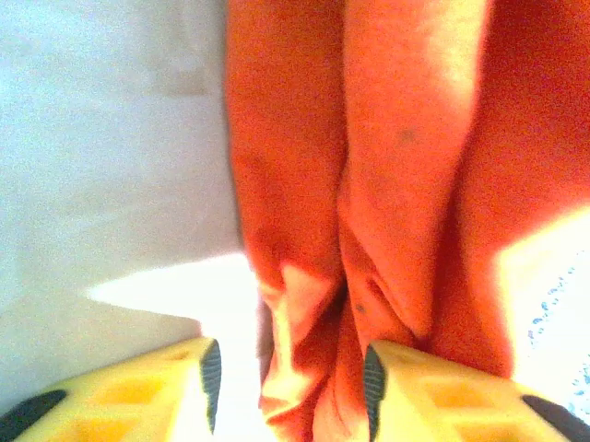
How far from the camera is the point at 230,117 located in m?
0.073

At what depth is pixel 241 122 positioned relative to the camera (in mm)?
73

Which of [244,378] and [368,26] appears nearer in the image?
[368,26]

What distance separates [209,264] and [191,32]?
4.8cm

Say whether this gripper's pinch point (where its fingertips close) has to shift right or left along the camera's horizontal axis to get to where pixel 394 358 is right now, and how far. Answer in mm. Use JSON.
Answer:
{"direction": "right", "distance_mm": 22}

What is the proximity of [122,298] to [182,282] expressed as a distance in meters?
0.013

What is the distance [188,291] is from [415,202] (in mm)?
52

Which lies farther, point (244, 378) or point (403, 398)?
point (244, 378)

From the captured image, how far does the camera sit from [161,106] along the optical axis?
2.41 inches

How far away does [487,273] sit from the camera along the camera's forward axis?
0.213 ft

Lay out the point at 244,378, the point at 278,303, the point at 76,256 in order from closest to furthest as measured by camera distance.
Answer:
the point at 76,256
the point at 278,303
the point at 244,378

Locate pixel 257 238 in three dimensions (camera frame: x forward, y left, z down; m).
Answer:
(0.086, 0.007, 0.003)

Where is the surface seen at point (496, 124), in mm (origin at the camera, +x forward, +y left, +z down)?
(63, -36, -17)

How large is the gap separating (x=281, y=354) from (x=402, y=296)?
0.045 m

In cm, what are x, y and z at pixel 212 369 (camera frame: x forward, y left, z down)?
(9.0, 1.9, 3.6)

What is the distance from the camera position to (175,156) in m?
0.067

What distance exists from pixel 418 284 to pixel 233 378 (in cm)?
6.5

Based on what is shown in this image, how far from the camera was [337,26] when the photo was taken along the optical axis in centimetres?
6.7

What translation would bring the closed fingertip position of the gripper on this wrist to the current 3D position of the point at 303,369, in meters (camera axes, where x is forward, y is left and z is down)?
(0.014, -0.004, 0.009)

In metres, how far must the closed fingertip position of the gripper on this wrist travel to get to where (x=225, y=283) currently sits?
0.026

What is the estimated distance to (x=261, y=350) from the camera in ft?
0.377

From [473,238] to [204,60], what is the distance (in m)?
0.058

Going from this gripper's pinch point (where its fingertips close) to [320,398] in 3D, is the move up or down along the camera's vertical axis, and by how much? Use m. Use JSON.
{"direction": "down", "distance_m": 0.022}

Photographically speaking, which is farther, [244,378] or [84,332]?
[244,378]

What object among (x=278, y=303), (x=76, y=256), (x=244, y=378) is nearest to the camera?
(x=76, y=256)

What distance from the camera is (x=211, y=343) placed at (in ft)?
0.294

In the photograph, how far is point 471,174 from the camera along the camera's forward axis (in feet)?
0.217
